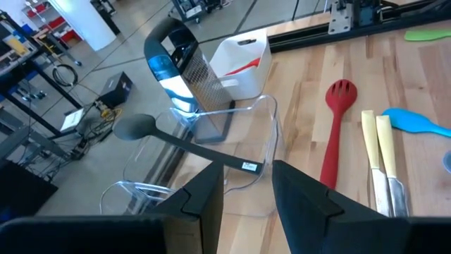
Input: Is 800 millimetres more than the distance from the fingertips to the red spoon @ (342, 92)? Answer yes or no.
Output: Yes.
Input: Robot, how far forward along the gripper's axis is the blue spatula @ (407, 121) from your fingertips (millimeters)? Write numbers in words.
Output: Two hundred thirty-three millimetres.
Input: Is the black handle @ (244, 165) inside 440 millimetres of the manipulator's finger tips? Answer yes or no.
Output: Yes.
Input: What is the lateral distance, with direction, from the gripper tips to the red handle @ (329, 170) (millimeters)? Write numbers in words.
Output: Right one hundred forty-two millimetres.
Input: Checking: how far is the red handle @ (329, 170) from my camera right now (millimeters)? Write numbers in words.
Output: Three hundred forty-two millimetres.
